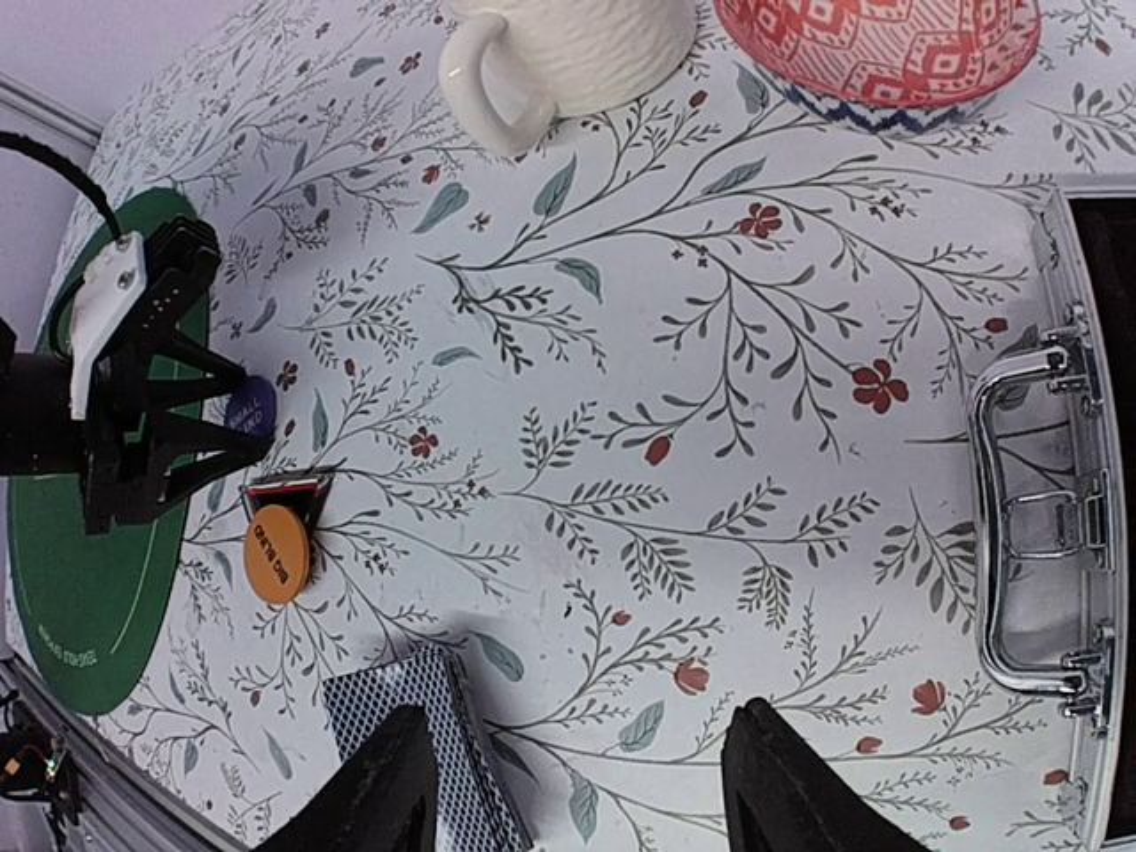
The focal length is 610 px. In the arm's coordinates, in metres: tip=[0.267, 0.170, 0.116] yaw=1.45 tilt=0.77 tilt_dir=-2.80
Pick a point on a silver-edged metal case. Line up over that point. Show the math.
Silver-edged metal case: at (1097, 465)
Where the gripper would land: (706, 644)
Offset right in the image ≈ 0.130 m
Offset up in the image ≈ 0.044 m
Image right, in the arm's axes = (cos(yaw), sin(yaw)) = (cos(1.45), sin(1.45)) = (0.121, 0.993)
Image up, in the arm's axes = (-sin(yaw), cos(yaw)) = (-0.993, 0.121)
Move = offset right × image right + offset up × image up = 0.130 × (0.121, 0.993) + 0.044 × (-0.993, 0.121) = (-0.028, 0.134) m
Target = tip + move = (0.267, 0.170) + (-0.028, 0.134) = (0.239, 0.304) m
Distance to move = √((-0.028)² + 0.134²) = 0.137 m
Lined up to begin with (within 0.02 m)? 0.137 ≥ 0.02, so no
